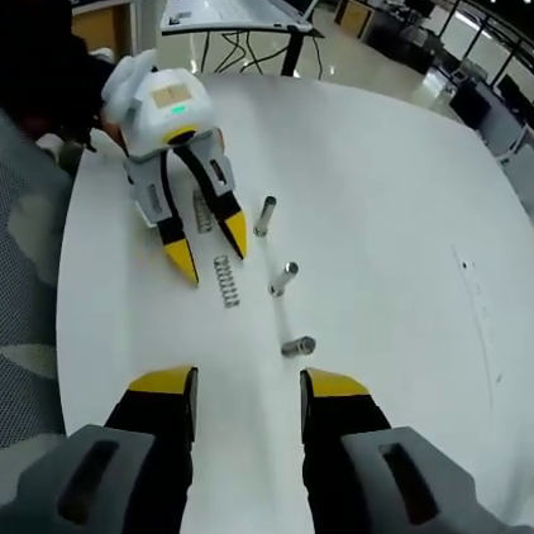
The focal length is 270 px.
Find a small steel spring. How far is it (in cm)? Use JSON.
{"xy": [223, 267], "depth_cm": 28.1}
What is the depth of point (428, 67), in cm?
308.7
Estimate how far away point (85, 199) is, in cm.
29.7
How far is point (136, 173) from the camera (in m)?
0.211
